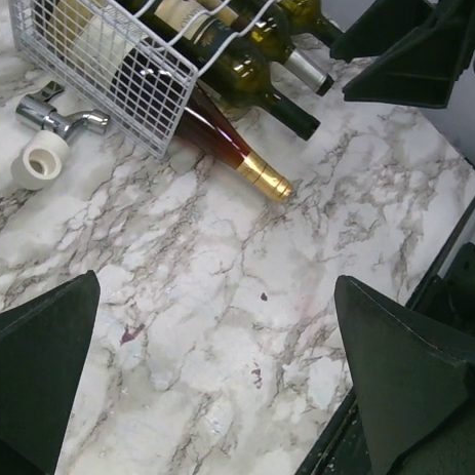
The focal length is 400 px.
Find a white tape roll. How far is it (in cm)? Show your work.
Position in the image: (47, 152)
Endpoints: (21, 186), (60, 138)
Span in pixels = √((60 − 21)² + (186 − 138)²) = 62 px
Physical span ≈ 5.7 cm
Distance from the camera = focal length × physical span / span in pixels = 400 × 5.7 / 62 = 36.8 cm
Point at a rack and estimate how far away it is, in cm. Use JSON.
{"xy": [70, 28], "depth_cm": 39.3}
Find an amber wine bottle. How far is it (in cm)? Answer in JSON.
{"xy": [270, 33], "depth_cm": 51.1}
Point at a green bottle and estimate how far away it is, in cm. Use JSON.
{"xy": [241, 77], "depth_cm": 46.1}
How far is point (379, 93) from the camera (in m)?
0.329
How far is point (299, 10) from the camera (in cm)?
55.3
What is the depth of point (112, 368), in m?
0.363
